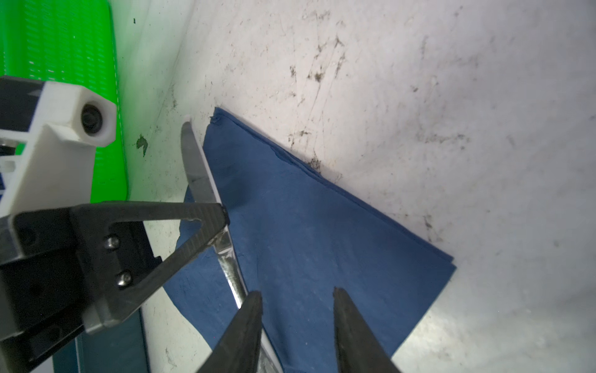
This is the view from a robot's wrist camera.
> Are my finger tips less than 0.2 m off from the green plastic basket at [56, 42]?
no
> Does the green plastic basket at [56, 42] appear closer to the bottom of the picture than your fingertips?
no
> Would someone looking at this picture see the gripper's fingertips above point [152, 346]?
yes
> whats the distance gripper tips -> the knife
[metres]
0.137
